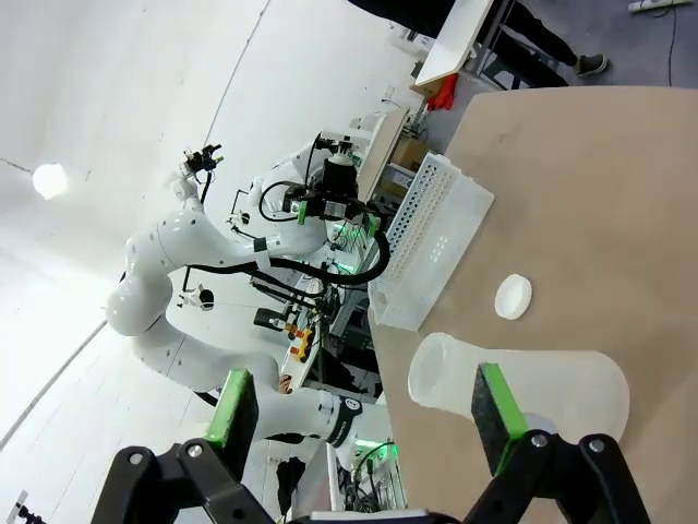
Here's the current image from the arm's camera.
Q1. In this photo, does the spot at x=581, y=340 lie less than 14 centimetres from the point the shot was taken from?
A1. no

Q2. Taking depth into account, what's the distance between the spot at x=549, y=454 and the spot at x=85, y=93? Round it. Say it as you would aloud.
A2. five hundred forty-one centimetres

Q3. Is the spot at x=159, y=392 more in the foreground than the spot at x=85, y=93?
A3. yes

Q4. Need depth of the spot at x=120, y=151 from the camera. Round it. Say it as you would aloud.
A4. four hundred fifteen centimetres

Q5. Which sits further from the lens, the spot at x=449, y=115 or the spot at x=549, y=454?
A5. the spot at x=449, y=115

Q6. So how far is the spot at x=581, y=340 from the spot at x=159, y=392? Round it. Say it as you would aloud.
A6. three hundred fifty-nine centimetres

